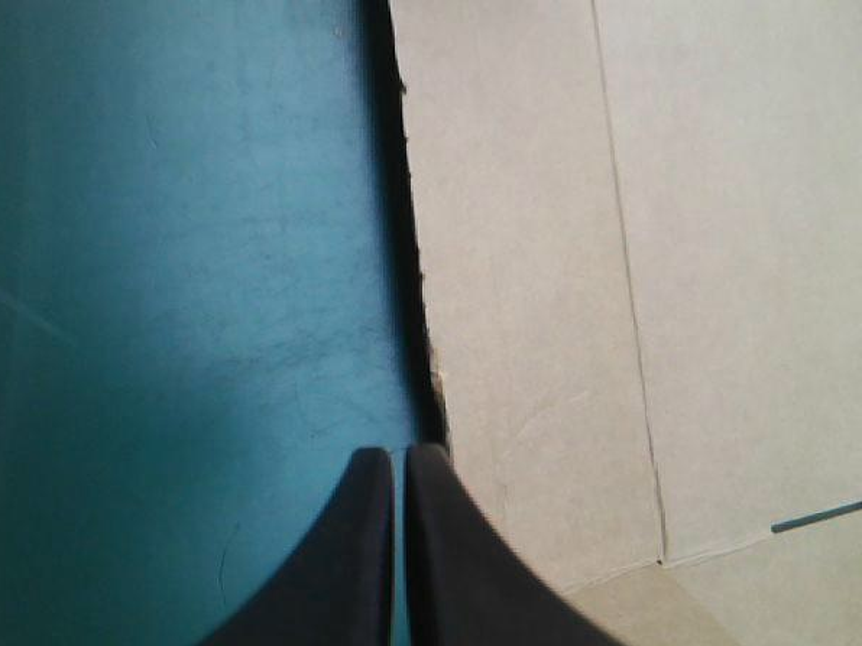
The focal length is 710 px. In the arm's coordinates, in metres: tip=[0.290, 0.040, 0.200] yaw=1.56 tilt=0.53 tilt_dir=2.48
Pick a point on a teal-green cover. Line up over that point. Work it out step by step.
Teal-green cover: at (155, 289)
Spot straight below the gripper: (273, 426)
Gap right in the picture ≈ -0.036 m
Gap up in the picture ≈ 0.046 m
Picture right, in the arm's axes = (cos(yaw), sin(yaw)) = (cos(1.56), sin(1.56)) = (0.011, 1.000)
Picture up, in the arm's axes = (-sin(yaw), cos(yaw)) = (-1.000, 0.011)
Move = gap right × picture right + gap up × picture up = -0.036 × (0.011, 1.000) + 0.046 × (-1.000, 0.011) = (-0.046, -0.035) m
Goal = tip + move = (0.290, 0.040) + (-0.046, -0.035) = (0.244, 0.005) m
Length of the move = √((-0.046)² + (-0.035)²) = 0.058 m
Already lined up (within 0.02 m)? 0.058 ≥ 0.02, so no
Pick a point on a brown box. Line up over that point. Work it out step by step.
Brown box: at (631, 260)
Spot straight below the gripper: (273, 426)
Gap right in the picture ≈ 0.146 m
Gap up in the picture ≈ 0.058 m
Picture right, in the arm's axes = (cos(yaw), sin(yaw)) = (cos(1.56), sin(1.56)) = (0.011, 1.000)
Picture up, in the arm's axes = (-sin(yaw), cos(yaw)) = (-1.000, 0.011)
Move = gap right × picture right + gap up × picture up = 0.146 × (0.011, 1.000) + 0.058 × (-1.000, 0.011) = (-0.056, 0.147) m
Goal = tip + move = (0.290, 0.040) + (-0.056, 0.147) = (0.234, 0.187) m
Length of the move = √((-0.056)² + 0.147²) = 0.157 m
Already lined up (within 0.02 m)? 0.157 ≥ 0.02, so no
